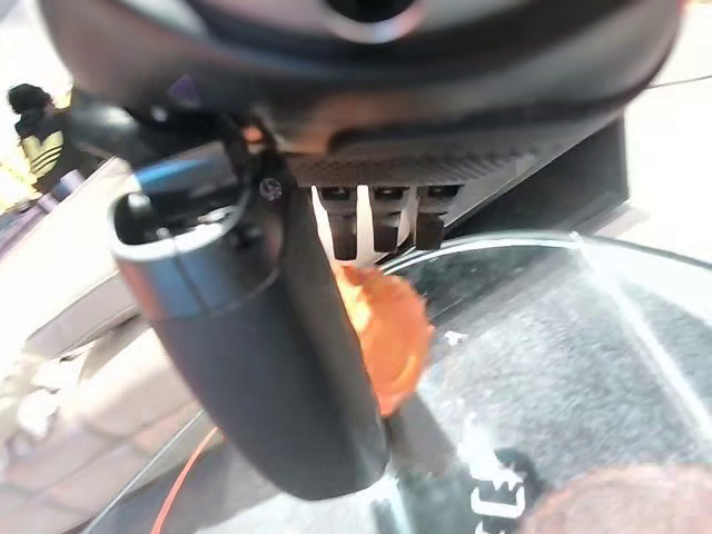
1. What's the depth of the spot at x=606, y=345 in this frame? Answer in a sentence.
It's 164 mm away.
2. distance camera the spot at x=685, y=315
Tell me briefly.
Maybe 152 mm.
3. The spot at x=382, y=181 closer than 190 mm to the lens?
Yes
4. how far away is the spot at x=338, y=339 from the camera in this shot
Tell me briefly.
About 72 mm.
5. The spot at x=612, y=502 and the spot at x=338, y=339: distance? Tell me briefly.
Roughly 143 mm in a straight line.
